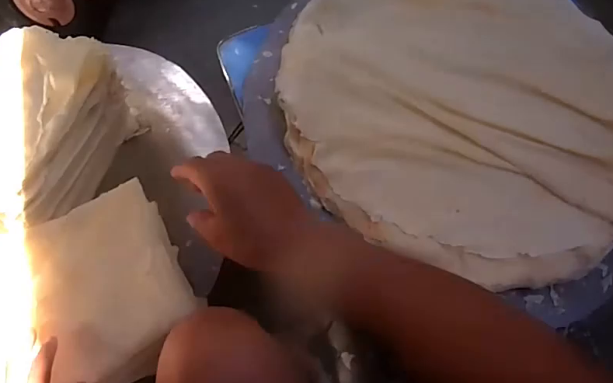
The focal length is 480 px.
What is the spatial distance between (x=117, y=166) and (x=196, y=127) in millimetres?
125

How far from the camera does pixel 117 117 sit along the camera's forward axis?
0.594 metres

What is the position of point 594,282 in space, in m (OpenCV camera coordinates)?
(0.357, 0.110, 0.510)

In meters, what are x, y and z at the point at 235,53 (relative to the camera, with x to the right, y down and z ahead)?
(-0.101, -0.194, 0.646)

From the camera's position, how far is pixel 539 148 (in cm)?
53.5

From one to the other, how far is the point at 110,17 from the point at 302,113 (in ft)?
2.954

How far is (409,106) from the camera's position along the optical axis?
560 millimetres

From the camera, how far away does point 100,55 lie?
0.512 meters

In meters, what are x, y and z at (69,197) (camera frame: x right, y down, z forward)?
(-0.298, 0.004, 0.549)

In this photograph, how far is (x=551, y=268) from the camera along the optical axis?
1.600ft

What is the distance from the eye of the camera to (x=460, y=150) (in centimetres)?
53.8

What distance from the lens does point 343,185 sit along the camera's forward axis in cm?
53.0

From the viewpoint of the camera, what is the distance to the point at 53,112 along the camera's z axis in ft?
1.587

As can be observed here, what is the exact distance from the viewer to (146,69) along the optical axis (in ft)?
2.304
